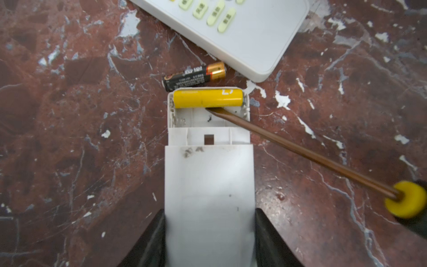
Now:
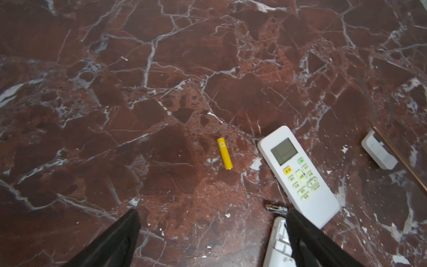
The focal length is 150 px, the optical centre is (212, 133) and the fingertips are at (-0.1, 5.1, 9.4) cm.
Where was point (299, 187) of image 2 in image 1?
[205, 8]
